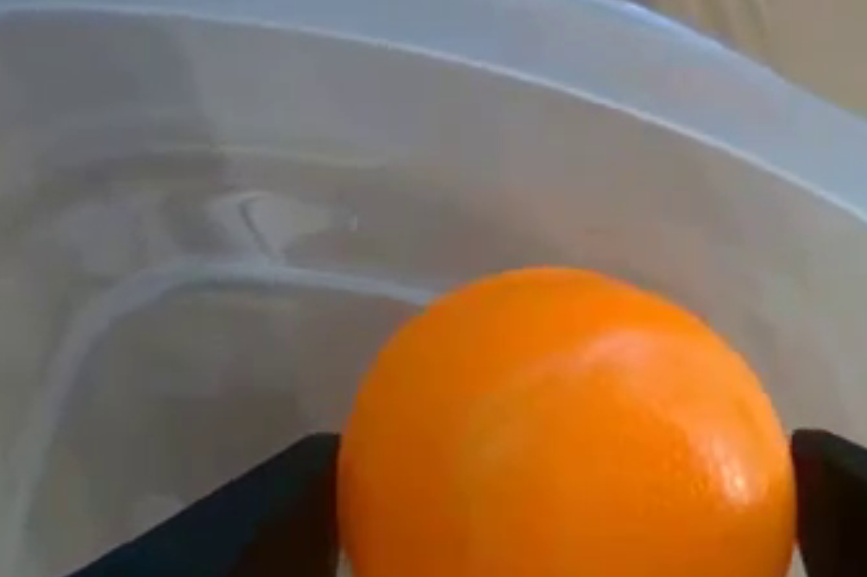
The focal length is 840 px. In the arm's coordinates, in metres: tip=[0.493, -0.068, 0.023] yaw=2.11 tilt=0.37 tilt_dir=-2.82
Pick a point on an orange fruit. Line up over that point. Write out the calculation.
Orange fruit: pixel (565, 461)
Spot straight below the gripper: (577, 470)
Error right in the image ~ -0.005 m
Error up in the image ~ 0.005 m
Image right, in the arm's axes = (cos(yaw), sin(yaw)) = (cos(2.11), sin(2.11)) = (-0.513, 0.858)
Image up, in the arm's axes = (-sin(yaw), cos(yaw)) = (-0.858, -0.513)
Move = error right * image right + error up * image up = -0.005 * (-0.513, 0.858) + 0.005 * (-0.858, -0.513) = (-0.002, -0.007) m
Goal = tip + move = (0.493, -0.068) + (-0.002, -0.007) = (0.491, -0.075) m
Length of the move = sqrt((-0.002)**2 + (-0.007)**2) = 0.007 m
Lined up to begin with (within 0.02 m)? 0.007 < 0.02, so yes
